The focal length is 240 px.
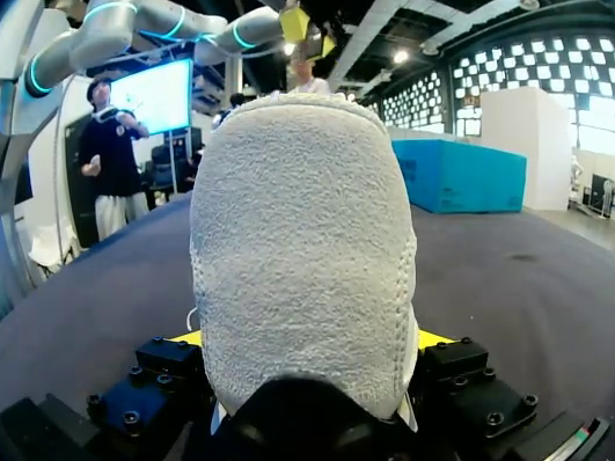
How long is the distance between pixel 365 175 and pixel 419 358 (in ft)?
0.221

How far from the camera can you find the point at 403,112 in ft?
19.804

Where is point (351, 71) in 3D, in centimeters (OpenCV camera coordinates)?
(125.7, -470.4, 599.9)

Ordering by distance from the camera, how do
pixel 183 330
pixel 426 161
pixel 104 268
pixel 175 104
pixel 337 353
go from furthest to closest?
pixel 175 104, pixel 426 161, pixel 104 268, pixel 183 330, pixel 337 353

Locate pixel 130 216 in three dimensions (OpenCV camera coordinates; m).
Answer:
(-1.210, -0.109, 1.345)

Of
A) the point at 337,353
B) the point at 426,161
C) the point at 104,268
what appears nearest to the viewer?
the point at 337,353

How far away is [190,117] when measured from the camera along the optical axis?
1.689 metres

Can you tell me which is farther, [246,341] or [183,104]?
[183,104]

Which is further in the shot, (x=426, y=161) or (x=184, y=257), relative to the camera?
(x=426, y=161)

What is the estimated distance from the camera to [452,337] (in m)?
0.128

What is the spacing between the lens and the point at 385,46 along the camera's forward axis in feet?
15.448

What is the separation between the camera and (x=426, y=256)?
0.247 meters

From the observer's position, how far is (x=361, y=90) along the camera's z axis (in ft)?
20.853

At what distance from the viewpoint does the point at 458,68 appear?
4.170m

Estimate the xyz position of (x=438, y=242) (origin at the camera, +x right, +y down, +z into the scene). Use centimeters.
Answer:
(16.9, 1.5, 28.3)

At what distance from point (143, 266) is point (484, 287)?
370 mm

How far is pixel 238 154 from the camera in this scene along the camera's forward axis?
0.062 meters

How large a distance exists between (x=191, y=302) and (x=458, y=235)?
338 millimetres

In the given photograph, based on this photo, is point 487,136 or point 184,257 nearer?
point 184,257

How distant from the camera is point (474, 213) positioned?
1.351 feet

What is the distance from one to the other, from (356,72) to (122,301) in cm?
763.3

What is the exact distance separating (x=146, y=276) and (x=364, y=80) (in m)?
7.754
